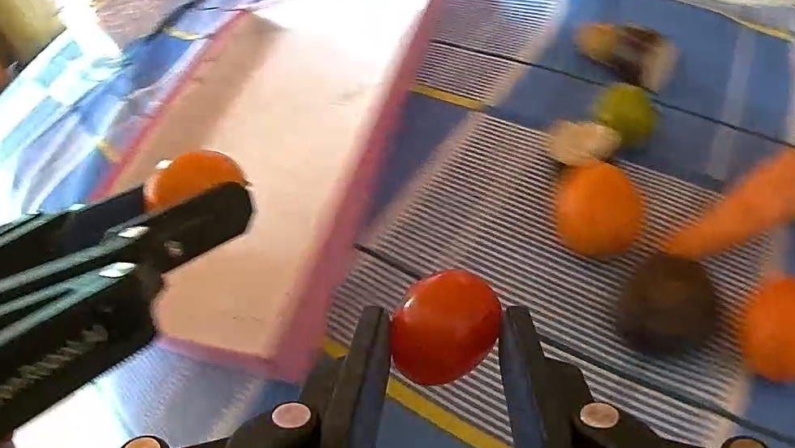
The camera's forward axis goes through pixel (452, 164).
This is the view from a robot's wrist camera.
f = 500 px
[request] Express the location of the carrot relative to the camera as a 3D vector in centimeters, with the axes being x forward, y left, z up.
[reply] (17.9, -14.2, -0.1)
